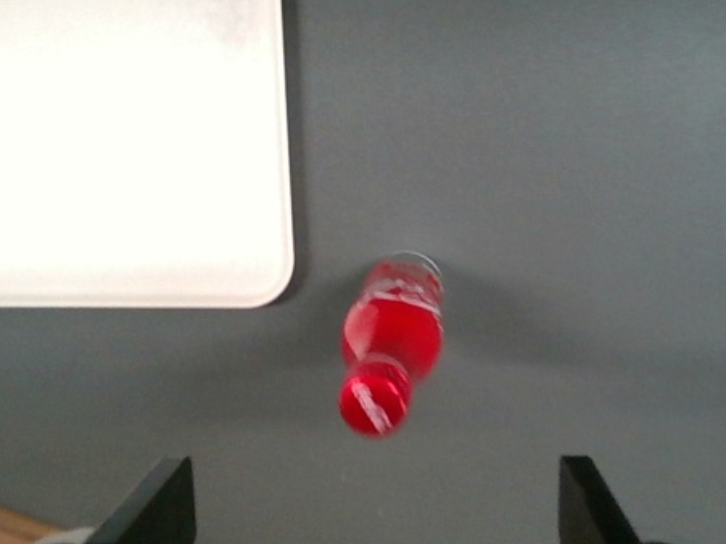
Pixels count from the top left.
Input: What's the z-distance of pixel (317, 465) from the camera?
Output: Around 46.2 cm.
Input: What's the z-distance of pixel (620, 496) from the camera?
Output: Around 44.2 cm.
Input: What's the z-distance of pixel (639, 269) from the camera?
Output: Around 40.5 cm.
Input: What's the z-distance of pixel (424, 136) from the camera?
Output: Around 40.2 cm.
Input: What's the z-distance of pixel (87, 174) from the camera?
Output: Around 43.1 cm.
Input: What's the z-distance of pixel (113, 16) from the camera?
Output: Around 40.7 cm.
